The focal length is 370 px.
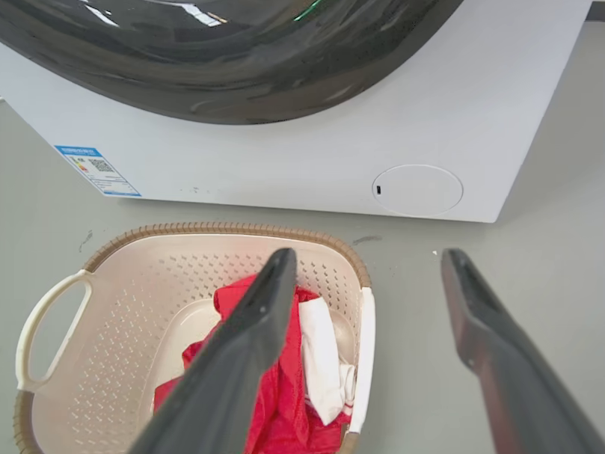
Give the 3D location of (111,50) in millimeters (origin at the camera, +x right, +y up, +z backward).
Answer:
(-170, 158, -356)

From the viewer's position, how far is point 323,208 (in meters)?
0.54

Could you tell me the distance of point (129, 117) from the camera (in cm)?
46.4

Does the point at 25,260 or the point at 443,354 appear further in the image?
the point at 25,260

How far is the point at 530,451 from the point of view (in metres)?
0.05

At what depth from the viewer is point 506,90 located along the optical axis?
308 millimetres

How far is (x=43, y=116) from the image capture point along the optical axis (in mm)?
503

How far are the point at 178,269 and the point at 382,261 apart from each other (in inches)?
10.42

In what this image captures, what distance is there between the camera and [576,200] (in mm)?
494

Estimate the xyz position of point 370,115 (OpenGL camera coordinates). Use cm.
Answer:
(6.9, 11.4, -37.2)

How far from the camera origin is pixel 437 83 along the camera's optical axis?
12.65 inches

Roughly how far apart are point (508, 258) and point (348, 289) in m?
0.25

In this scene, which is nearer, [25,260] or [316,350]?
[316,350]

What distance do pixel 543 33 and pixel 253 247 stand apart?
13.15 inches

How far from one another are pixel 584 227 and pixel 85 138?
27.31 inches

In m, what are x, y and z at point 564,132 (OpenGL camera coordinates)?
(0.448, 0.166, -0.571)

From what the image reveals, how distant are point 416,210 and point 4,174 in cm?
80.0

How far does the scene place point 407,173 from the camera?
1.417ft

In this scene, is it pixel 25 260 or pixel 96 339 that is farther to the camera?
pixel 25 260

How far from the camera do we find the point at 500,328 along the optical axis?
0.07 meters

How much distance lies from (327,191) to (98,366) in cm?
32.7
